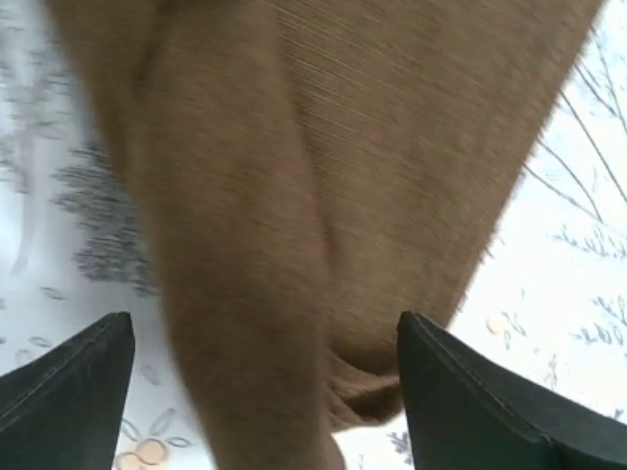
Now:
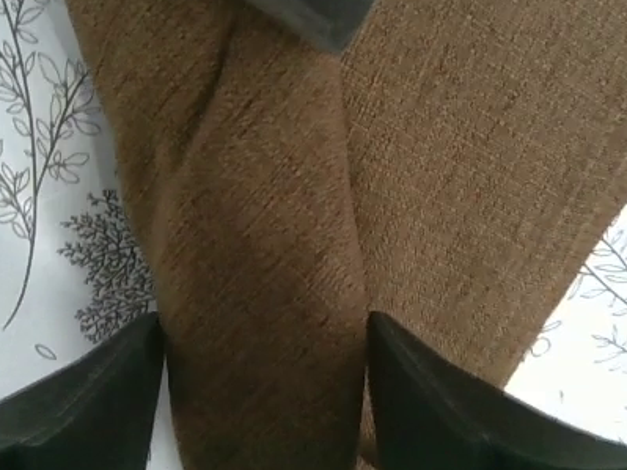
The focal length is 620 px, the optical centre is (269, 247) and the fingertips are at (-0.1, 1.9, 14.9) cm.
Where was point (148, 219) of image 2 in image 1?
[124, 167]
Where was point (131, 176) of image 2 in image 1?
[107, 128]
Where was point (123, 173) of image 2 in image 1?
[101, 126]
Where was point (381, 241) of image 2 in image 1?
[334, 163]
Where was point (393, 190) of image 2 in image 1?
[340, 116]
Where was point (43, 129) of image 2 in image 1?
[25, 94]
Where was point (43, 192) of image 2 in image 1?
[32, 150]
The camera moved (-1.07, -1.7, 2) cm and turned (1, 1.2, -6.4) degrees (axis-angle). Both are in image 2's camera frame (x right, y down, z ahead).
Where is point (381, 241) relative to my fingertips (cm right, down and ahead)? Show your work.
Match in image 1: (334, 163)
Lens distortion: small
Corrected for the turn = (334, 163) rotated by (-1, -1.2, 6.4) degrees = (329, 181)
Parallax in y = 181 − 241 = -60 px
Pixels from centre = 181 − 247 = -66 px
Depth = (focal length × move down − pixels from centre × move ahead) / parallax = (620 × (-1.7) − (-66) × 2) / (-60) = (-1054 − (-132)) / (-60) = -922 / (-60) = 15.4 cm
Right of the camera = (x − centre x) × depth / focal length = (381 − 269) × 15.4 / 620 = 2.8 cm
Down from the camera = (y − centre y) × depth / focal length = (241 − 247) × 15.4 / 620 = -0.1 cm
Offset = (right, down, depth) − fingertips = (2.8, -0.1, 15.4) − (-0.1, 1.9, 14.9) = (2.9, -2.0, 0.5) cm
Between the fingers? no
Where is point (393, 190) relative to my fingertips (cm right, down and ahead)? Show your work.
Match in image 1: (340, 116)
Lens distortion: small
Corrected for the turn = (340, 116) rotated by (-1, -1.2, 6.4) degrees = (340, 135)
Parallax in y = 135 − 190 = -55 px
Pixels from centre = 135 − 247 = -112 px
Depth = (focal length × move down − pixels from centre × move ahead) / parallax = (620 × (-1.7) − (-112) × 2) / (-55) = (-1054 − (-224)) / (-55) = -830 / (-55) = 15.1 cm
Right of the camera = (x − centre x) × depth / focal length = (393 − 269) × 15.1 / 620 = 3.0 cm
Down from the camera = (y − centre y) × depth / focal length = (190 − 247) × 15.1 / 620 = -1.4 cm
Offset = (right, down, depth) − fingertips = (3.0, -1.4, 15.1) − (-0.1, 1.9, 14.9) = (3.1, -3.3, 0.2) cm
Between the fingers? no
